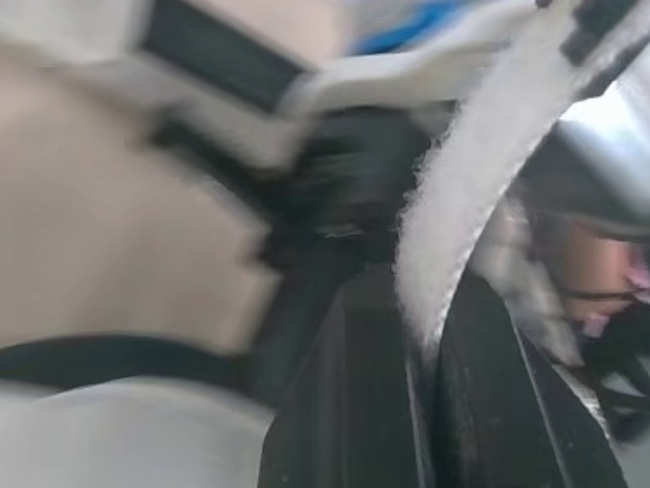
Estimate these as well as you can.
Estimate the distance between the camera and the surface at (30, 109). Give it in cm. Leave out the unit. -> 28.4
Which is closer: the surface at (93, 307), the surface at (547, 456)? -> surface at (547, 456)
How far does the surface at (519, 88) lie from the point of view of this shot? Give it in cm. Leave out the unit. -> 6.5
Is the surface at (292, 154) farther from the camera than the surface at (487, 316)? (yes/no) -> yes
How distant is the surface at (487, 316) from the surface at (93, 307)? Give it in cm. Leave out the unit. -> 19.0
Give me the range from the camera to the surface at (459, 152). Give it in cm. Leave out the unit. -> 6.8
